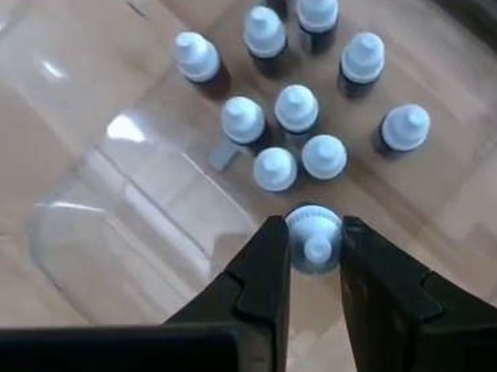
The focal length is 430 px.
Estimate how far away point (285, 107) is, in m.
0.18
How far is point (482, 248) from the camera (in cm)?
20.3
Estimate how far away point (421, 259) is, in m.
0.20
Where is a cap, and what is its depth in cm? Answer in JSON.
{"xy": [323, 154], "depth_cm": 16.9}
